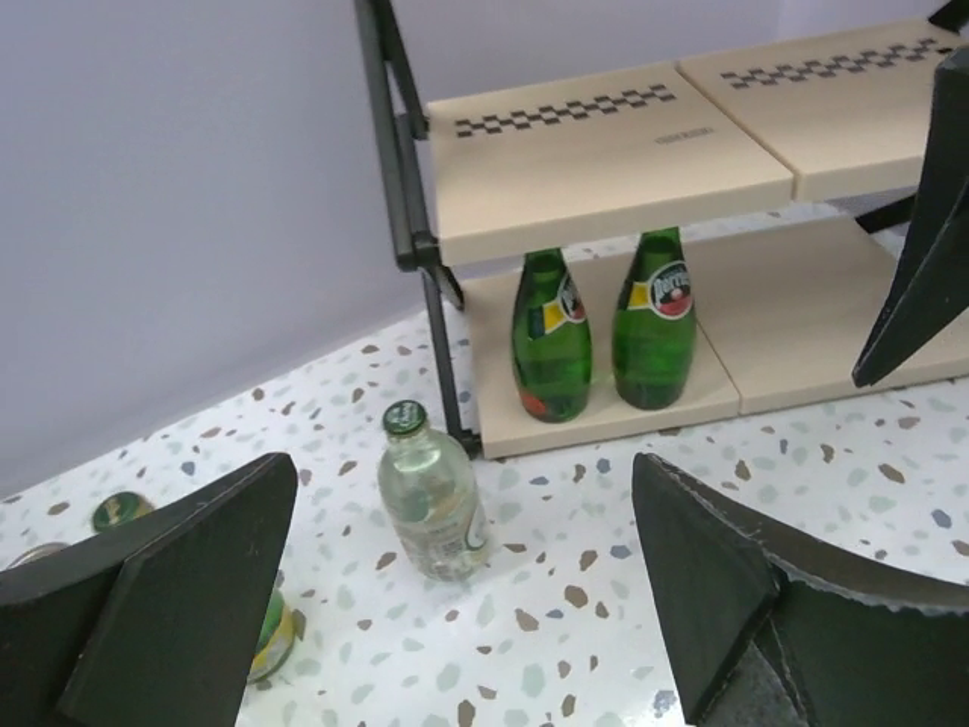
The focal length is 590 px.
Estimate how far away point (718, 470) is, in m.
0.49
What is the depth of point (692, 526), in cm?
10.5
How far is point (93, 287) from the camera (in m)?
0.54
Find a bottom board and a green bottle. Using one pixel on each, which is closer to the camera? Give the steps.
Bottom board: pixel (789, 296), depth ~ 59.7 cm
Green bottle: pixel (550, 326), depth ~ 44.8 cm
Compare the depths: 44.8 < 59.7
Answer: green bottle
